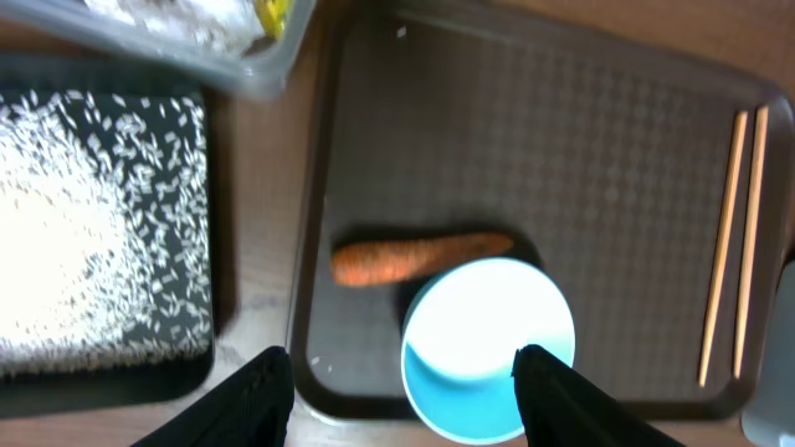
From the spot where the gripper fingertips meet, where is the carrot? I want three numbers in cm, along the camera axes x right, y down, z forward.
(-1.1, -1.0, 16.4)
